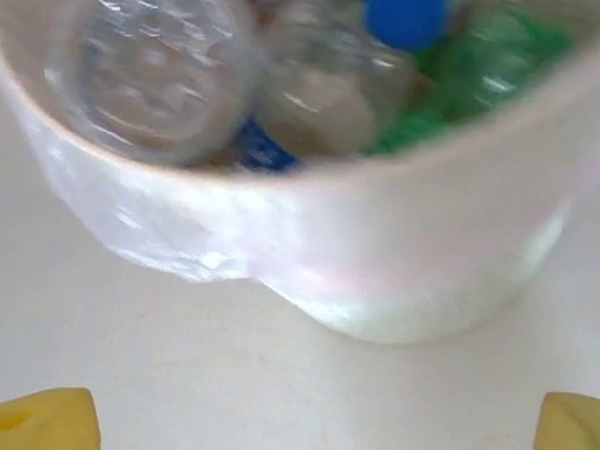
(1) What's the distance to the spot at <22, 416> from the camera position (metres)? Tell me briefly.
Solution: The range from the camera to the spot at <22, 416> is 0.08 m.
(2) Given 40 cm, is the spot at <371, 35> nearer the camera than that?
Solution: yes
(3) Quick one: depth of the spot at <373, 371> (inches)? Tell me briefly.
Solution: The spot at <373, 371> is at a depth of 17 in.
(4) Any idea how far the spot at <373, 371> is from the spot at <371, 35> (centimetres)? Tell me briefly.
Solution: distance from the spot at <373, 371> to the spot at <371, 35> is roughly 26 cm
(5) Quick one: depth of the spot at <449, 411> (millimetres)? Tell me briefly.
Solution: From the viewpoint of this photo, the spot at <449, 411> is 420 mm away.
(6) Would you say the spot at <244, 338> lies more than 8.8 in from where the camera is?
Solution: yes
